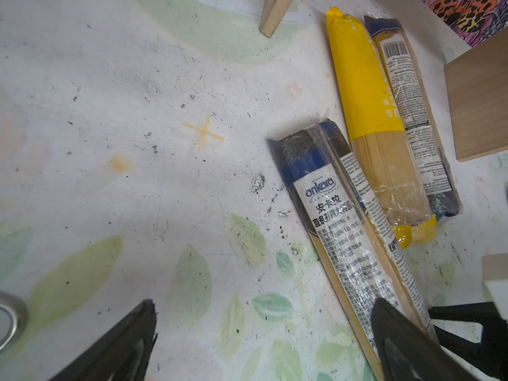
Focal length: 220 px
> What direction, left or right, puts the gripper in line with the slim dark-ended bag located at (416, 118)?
right
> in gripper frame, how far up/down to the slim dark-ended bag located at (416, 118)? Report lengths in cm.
up: 4 centimeters
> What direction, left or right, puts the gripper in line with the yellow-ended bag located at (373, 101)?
right
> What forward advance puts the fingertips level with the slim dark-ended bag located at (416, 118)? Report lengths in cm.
23 centimeters
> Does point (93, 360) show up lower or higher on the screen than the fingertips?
lower
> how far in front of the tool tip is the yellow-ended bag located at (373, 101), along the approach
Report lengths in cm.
20 centimeters
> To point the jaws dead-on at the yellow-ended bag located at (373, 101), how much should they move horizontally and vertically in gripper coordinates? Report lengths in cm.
right: 13 centimeters and up: 6 centimeters
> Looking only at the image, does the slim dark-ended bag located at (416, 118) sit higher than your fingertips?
yes
